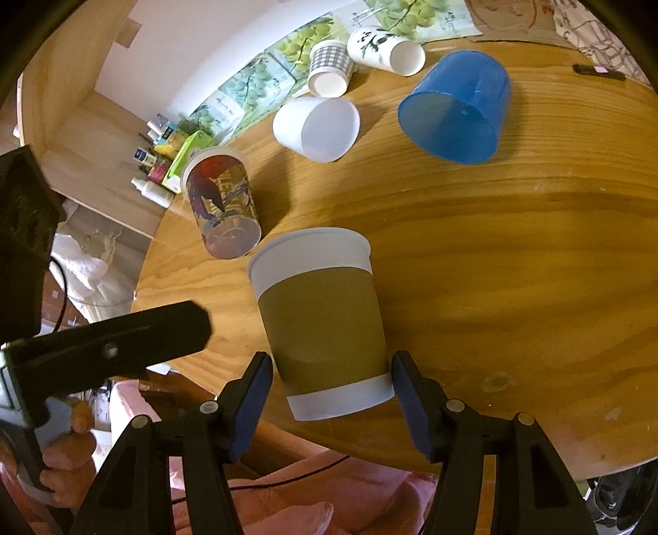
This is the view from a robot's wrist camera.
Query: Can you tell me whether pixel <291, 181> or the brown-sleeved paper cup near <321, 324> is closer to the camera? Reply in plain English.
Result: The brown-sleeved paper cup near <321, 324>, it seems.
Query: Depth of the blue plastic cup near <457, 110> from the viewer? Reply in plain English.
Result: It's roughly 4.4 in from the lens.
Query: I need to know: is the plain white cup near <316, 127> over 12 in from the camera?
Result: no
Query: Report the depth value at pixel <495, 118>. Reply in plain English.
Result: It's about 4.1 in away.
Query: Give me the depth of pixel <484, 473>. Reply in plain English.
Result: About 3.5 in.
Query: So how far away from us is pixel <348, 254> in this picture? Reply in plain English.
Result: Estimated at 4.6 in.
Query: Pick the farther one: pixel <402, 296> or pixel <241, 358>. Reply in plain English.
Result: Probably pixel <241, 358>.
